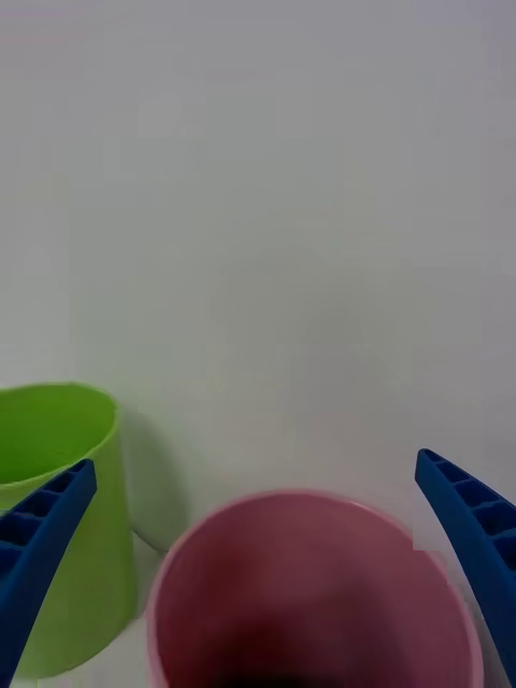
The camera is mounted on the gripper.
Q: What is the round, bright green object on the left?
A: It is an open-topped green container that looks like a cup.
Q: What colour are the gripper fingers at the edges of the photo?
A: The gripper fingers are dark blue.
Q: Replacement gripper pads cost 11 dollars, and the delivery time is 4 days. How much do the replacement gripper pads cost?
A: The replacement gripper pads cost 11 dollars.
Q: Quick one: depth of the pink bin at (313, 602) (millimetres)? Leave out the unit.
A: 310
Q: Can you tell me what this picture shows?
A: Two blue gripper fingers frame a pink open container and a green one, both in front of a plain pale wall or backdrop.
